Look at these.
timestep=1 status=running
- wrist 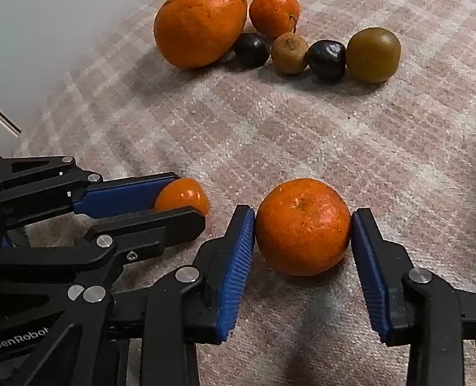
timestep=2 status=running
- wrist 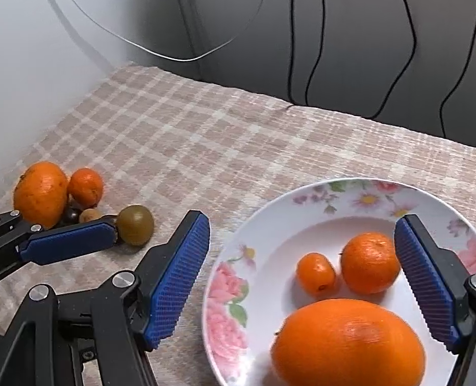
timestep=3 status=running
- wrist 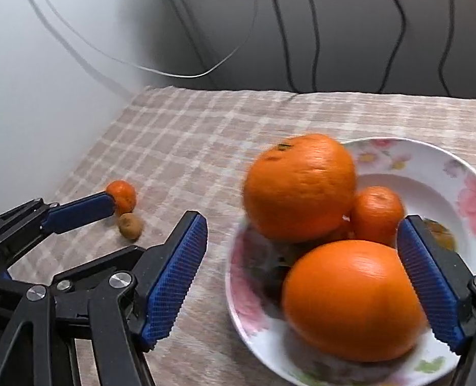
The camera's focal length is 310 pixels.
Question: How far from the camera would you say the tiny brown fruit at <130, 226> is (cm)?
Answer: I'd estimate 30.8 centimeters.

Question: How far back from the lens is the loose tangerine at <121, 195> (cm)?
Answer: The depth is 33.4 centimeters.

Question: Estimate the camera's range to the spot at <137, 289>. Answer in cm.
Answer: Close to 8.3 centimeters.

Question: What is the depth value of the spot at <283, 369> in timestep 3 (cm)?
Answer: Its depth is about 15.3 centimeters.

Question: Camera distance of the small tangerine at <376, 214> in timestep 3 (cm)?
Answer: That's 18.0 centimeters.

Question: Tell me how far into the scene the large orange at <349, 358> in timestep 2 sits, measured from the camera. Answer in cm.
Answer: The large orange at <349, 358> in timestep 2 sits about 11.6 centimeters away.

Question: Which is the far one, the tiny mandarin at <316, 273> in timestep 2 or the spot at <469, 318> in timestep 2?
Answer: The tiny mandarin at <316, 273> in timestep 2 is the more distant one.

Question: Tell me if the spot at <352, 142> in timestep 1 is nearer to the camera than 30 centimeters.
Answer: yes

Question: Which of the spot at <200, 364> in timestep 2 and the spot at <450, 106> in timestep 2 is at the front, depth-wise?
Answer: the spot at <200, 364> in timestep 2

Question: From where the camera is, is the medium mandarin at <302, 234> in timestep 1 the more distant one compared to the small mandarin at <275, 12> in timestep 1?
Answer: no

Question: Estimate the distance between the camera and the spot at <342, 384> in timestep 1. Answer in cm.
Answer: About 10.9 centimeters.

